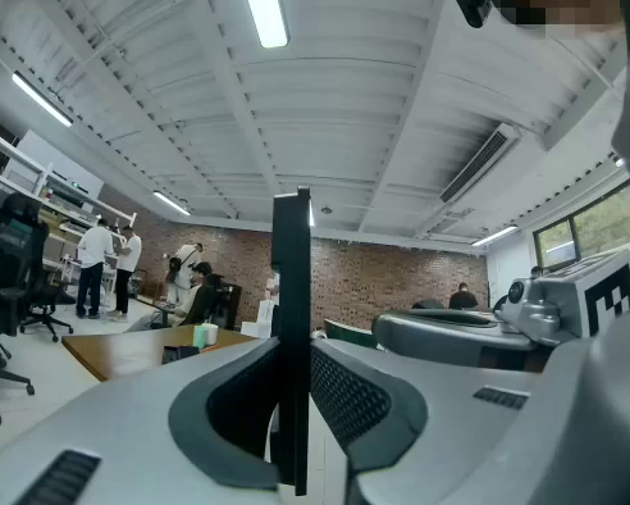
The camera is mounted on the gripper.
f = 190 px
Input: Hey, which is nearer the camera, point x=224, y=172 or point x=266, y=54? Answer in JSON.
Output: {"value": "point x=266, y=54"}
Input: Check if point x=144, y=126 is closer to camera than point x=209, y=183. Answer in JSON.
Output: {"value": true}
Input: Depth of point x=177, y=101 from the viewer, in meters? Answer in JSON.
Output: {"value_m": 1.48}
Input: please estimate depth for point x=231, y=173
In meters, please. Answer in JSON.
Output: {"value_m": 2.71}
